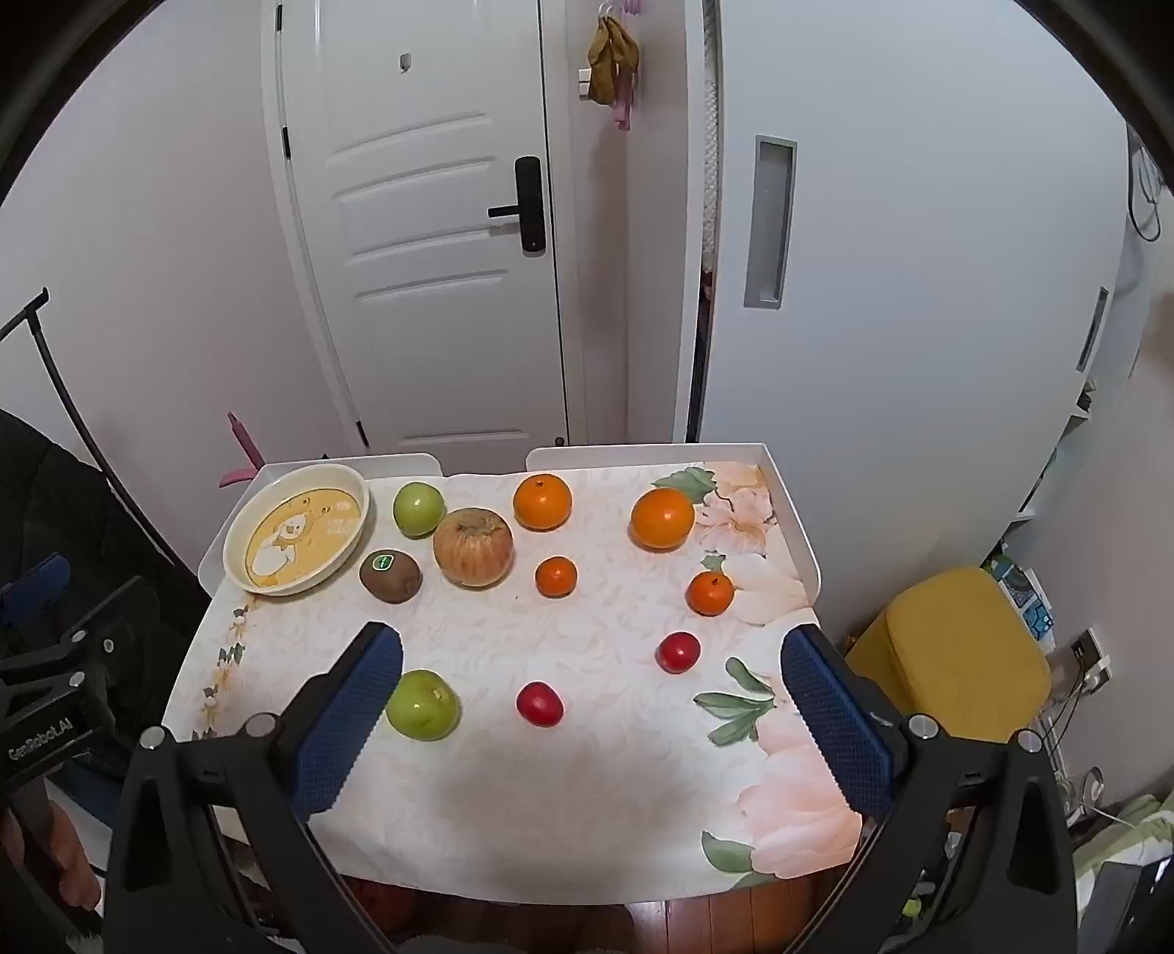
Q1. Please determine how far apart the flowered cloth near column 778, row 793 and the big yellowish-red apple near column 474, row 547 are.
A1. 12.6 inches

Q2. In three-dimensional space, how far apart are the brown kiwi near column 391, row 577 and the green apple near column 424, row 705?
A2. 5.2 inches

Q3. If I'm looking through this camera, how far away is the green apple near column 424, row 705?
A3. 11.4 inches

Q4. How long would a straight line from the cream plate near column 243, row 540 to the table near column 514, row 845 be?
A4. 18.2 inches

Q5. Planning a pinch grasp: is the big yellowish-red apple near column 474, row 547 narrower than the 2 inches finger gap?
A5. Nope

